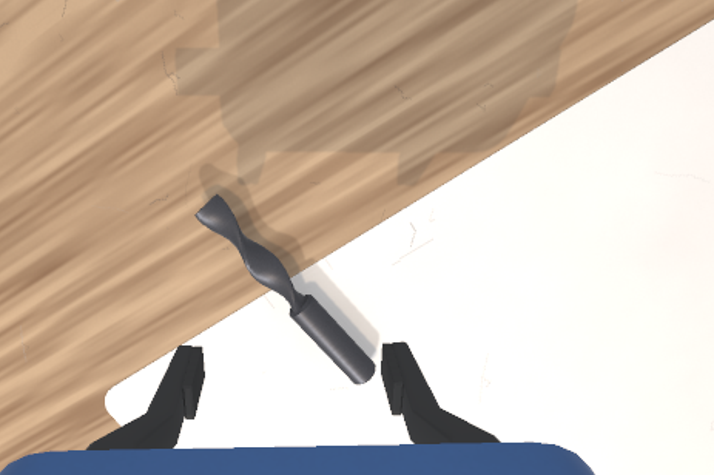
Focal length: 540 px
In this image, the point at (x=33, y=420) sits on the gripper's left.
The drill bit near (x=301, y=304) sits 5.8 cm from the gripper's fingertips.
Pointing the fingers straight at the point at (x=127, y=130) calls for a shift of 5.6 cm left and 4.8 cm up.
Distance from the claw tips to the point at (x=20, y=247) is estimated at 12.2 cm.
